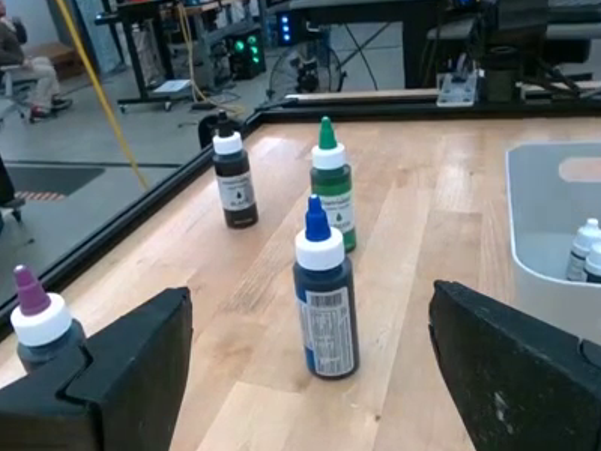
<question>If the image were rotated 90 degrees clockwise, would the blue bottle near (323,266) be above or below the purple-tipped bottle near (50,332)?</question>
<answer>Below.</answer>
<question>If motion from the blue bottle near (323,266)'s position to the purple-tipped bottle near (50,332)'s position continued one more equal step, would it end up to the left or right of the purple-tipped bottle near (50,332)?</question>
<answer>Left.</answer>
